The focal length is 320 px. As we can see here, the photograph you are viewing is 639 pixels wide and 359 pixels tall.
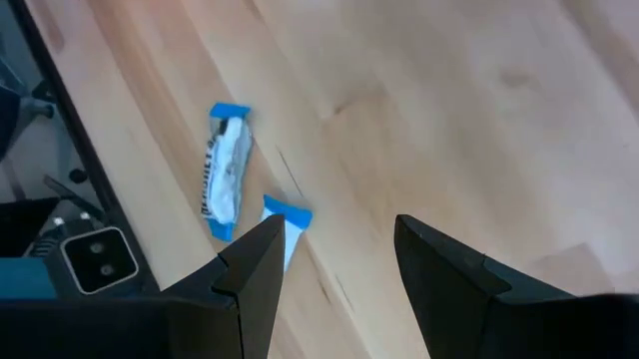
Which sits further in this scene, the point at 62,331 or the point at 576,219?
the point at 576,219

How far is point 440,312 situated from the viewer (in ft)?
0.251

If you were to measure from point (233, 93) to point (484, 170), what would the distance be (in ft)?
0.535

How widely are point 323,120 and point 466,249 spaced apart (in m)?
0.136

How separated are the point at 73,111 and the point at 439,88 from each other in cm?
30.1

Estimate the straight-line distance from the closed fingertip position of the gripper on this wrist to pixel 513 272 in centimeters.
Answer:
5.2

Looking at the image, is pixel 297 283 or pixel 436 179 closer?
pixel 436 179

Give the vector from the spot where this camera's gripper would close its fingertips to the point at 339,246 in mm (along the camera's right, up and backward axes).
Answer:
(3, -25, -94)

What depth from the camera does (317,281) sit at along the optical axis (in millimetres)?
211

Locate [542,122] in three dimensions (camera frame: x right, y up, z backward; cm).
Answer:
(11.1, 2.7, -15.9)

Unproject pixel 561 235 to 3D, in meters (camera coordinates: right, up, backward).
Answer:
(0.121, -0.029, -0.160)

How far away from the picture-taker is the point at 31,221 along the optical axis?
4.984 ft

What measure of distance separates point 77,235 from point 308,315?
0.174m

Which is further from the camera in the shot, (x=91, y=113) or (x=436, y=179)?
(x=91, y=113)

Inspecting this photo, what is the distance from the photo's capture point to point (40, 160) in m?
1.635

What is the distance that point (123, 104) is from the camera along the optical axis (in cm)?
26.0

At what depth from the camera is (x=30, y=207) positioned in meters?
1.468

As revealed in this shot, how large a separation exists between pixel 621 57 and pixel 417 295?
0.151m

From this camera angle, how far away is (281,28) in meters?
0.204

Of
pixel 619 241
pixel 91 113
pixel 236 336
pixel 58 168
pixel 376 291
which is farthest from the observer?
pixel 58 168

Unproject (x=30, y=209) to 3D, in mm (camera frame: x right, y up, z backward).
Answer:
(-1318, -149, -1475)

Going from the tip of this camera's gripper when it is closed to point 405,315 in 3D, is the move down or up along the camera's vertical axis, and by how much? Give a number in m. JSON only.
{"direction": "down", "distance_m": 0.063}

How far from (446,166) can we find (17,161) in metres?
2.276

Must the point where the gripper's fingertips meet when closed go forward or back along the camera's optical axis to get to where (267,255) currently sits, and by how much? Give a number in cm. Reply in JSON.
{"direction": "back", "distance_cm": 3.0}

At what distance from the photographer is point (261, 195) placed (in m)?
0.221

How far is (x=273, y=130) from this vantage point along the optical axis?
0.213 m

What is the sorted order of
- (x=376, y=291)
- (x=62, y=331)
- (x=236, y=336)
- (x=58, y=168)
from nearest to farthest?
(x=62, y=331)
(x=236, y=336)
(x=376, y=291)
(x=58, y=168)
